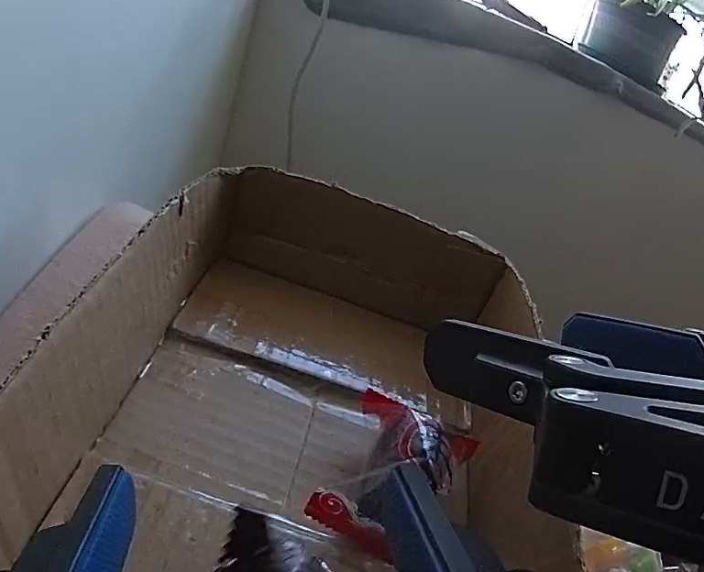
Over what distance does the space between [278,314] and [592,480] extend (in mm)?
228

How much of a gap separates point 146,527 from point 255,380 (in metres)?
0.09

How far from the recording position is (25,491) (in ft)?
0.46

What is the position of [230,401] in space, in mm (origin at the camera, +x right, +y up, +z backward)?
(-51, -49, -232)

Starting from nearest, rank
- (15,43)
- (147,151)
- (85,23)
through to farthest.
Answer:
1. (15,43)
2. (85,23)
3. (147,151)

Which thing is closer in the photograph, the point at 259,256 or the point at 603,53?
the point at 259,256

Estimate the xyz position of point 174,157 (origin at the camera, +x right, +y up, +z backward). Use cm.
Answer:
(-16.5, 12.5, -51.0)

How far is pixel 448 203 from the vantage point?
0.76 metres

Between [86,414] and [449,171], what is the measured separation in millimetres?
634

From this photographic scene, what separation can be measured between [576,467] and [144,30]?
354 millimetres

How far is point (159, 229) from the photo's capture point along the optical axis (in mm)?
227

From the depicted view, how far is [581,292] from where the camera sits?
2.680 ft

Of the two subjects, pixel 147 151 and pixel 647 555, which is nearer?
pixel 647 555

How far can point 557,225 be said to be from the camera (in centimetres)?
76.9

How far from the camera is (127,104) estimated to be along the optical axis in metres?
0.34

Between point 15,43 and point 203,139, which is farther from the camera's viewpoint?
point 203,139

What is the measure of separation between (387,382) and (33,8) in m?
0.24

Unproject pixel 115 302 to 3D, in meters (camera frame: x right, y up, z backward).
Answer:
(-0.085, -0.005, -0.193)

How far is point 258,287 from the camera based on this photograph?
307 mm

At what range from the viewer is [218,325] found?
266 millimetres

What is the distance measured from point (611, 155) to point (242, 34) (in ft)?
1.68

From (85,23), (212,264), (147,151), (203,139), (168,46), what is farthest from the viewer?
(203,139)

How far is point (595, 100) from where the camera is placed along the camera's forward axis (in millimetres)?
685
